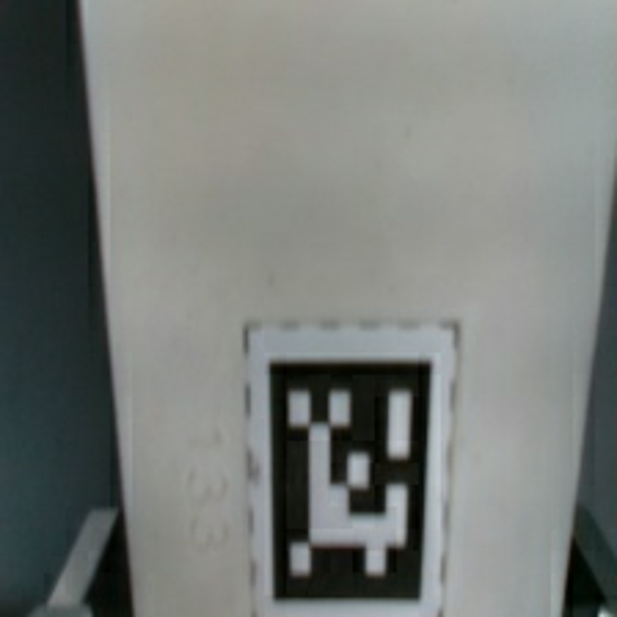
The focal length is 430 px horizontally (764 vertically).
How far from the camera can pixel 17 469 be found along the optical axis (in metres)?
0.239

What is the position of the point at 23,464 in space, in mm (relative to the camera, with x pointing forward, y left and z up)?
(239, 159, -50)

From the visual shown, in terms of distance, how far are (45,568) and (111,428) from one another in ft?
0.221

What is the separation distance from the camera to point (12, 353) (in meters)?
0.229

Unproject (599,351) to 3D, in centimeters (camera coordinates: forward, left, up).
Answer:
(22.6, -14.8, -1.4)

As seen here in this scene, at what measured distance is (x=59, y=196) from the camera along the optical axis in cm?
21.6

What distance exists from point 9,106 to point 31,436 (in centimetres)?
9.8

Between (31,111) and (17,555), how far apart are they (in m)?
0.143

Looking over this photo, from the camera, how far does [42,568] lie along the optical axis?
0.250m

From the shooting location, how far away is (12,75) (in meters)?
0.206

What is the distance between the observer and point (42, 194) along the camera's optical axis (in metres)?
0.215

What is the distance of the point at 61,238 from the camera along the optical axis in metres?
0.219

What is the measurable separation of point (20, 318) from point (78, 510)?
67mm

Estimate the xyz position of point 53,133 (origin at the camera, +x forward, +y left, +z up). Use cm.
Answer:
(21.1, 12.5, 4.6)

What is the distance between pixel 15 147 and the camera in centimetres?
21.1

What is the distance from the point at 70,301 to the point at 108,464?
0.176 feet

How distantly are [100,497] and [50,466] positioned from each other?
28mm

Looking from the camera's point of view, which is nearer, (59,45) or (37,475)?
(59,45)

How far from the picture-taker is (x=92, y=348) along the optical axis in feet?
0.748
